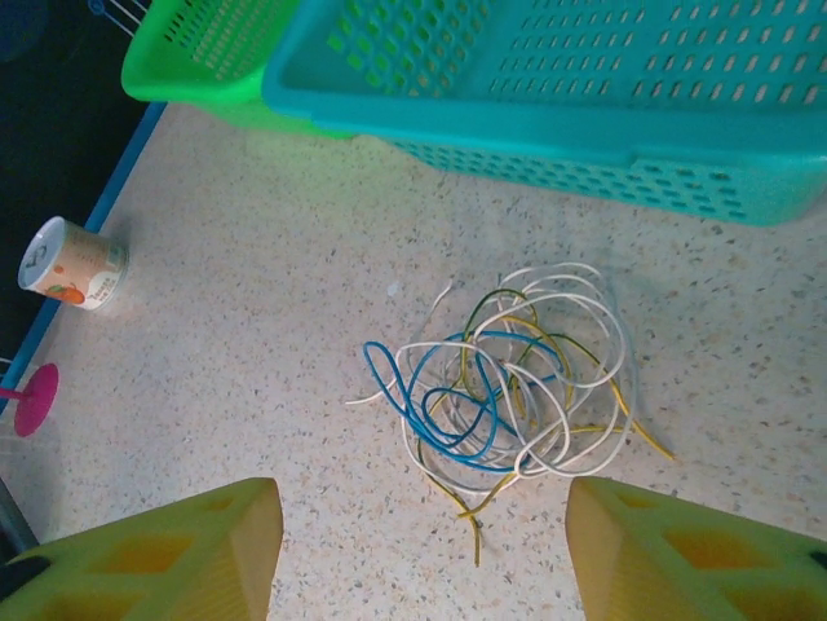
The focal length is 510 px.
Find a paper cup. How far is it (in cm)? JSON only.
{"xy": [73, 265], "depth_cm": 46.0}
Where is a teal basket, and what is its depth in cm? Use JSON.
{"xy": [423, 83], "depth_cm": 30.0}
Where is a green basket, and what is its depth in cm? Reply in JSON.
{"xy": [199, 52], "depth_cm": 45.1}
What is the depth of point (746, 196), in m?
0.167
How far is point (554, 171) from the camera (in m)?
0.216
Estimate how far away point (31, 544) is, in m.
0.416
